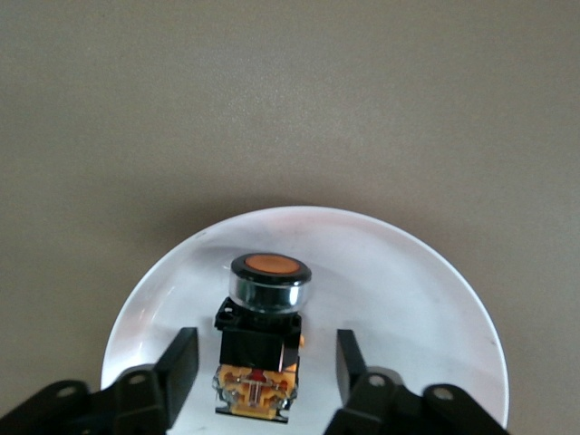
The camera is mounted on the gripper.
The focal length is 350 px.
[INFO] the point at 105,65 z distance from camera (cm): 16.0
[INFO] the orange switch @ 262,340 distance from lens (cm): 14.1
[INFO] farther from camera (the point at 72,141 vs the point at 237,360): point at 72,141
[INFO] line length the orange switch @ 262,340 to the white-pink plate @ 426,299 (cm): 7.8
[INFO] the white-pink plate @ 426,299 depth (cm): 16.2
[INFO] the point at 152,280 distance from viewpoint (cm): 15.4
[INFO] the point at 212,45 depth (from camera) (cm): 15.7
